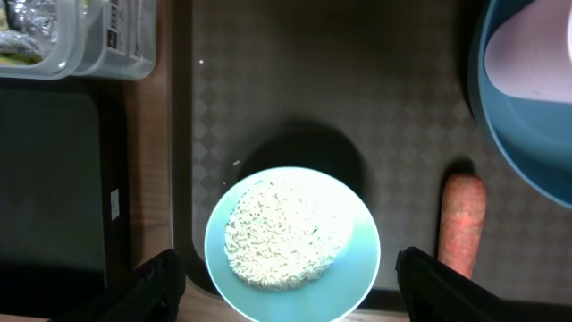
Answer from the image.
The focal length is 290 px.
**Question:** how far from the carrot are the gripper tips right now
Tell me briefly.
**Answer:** 16.5 centimeters, roughly.

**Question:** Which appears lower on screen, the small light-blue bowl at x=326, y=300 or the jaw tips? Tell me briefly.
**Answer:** The small light-blue bowl at x=326, y=300 is lower in the image.

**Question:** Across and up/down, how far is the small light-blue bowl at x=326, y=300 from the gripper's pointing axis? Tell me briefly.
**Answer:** Move 3.0 centimeters right and 11.6 centimeters down.

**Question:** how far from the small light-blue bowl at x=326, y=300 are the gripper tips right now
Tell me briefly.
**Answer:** 14.4 centimeters, roughly.

